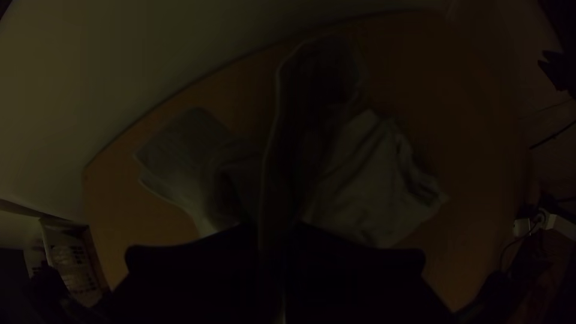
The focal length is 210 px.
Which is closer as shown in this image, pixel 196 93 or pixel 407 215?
pixel 407 215

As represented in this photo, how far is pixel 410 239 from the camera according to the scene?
23.6cm

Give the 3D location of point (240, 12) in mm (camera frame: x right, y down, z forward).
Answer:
(-64, -279, 302)

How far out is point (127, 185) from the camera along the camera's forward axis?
0.344 m

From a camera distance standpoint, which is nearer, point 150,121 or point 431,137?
point 431,137

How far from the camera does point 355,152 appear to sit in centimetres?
23.9

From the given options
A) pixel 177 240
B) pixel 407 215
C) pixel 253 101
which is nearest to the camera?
pixel 407 215

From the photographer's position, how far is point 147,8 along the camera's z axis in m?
0.202

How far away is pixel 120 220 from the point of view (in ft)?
1.067

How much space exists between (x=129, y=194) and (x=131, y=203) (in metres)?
0.020

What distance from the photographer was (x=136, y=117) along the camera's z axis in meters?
0.383

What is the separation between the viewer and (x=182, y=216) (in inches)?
12.54

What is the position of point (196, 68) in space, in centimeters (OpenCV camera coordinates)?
(-16.0, -19.8, 37.1)

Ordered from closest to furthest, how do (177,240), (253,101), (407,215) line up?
(407,215), (177,240), (253,101)

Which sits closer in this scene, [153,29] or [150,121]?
[153,29]

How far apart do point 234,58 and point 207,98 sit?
110 millimetres

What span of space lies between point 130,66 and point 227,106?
0.207 m

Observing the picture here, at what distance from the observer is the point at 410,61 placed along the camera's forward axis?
36.5 cm

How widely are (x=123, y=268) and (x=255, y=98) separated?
437mm

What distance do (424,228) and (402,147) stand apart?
0.135 m

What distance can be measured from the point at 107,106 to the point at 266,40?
1.200 feet

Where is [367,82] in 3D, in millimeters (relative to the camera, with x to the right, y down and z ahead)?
(180, -160, 354)

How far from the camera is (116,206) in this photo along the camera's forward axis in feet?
1.097
